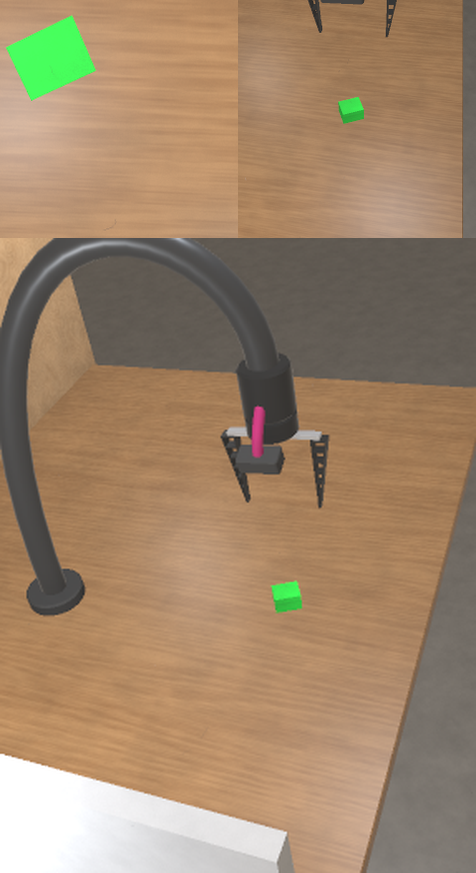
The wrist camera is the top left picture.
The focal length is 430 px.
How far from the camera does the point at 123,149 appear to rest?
275mm

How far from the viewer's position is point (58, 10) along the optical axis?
0.825ft

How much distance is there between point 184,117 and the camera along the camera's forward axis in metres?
0.276

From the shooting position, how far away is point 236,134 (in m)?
0.283

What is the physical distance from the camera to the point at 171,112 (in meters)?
0.274

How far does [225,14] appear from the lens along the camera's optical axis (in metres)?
0.266

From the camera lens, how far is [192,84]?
27.2 cm

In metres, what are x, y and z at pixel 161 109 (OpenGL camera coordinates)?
(0.025, 0.005, -0.273)

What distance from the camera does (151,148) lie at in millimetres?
277

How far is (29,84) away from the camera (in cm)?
23.1
